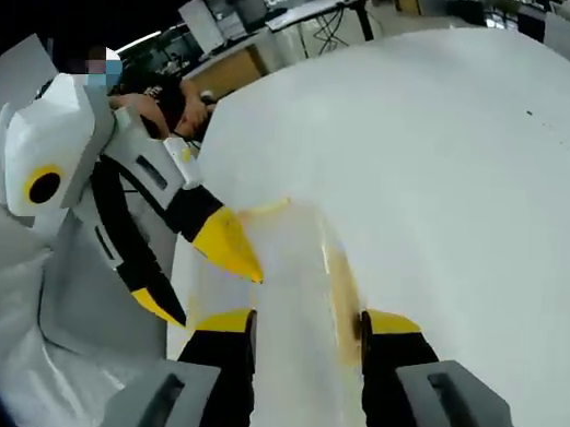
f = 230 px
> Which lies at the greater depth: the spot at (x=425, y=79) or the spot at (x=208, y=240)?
spot at (x=425, y=79)
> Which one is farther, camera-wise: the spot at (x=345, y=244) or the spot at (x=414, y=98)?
spot at (x=414, y=98)
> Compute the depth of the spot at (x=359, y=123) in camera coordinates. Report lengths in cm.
30.3
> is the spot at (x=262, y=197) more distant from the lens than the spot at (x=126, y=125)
yes
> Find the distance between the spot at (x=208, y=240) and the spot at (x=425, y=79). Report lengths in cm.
43.1
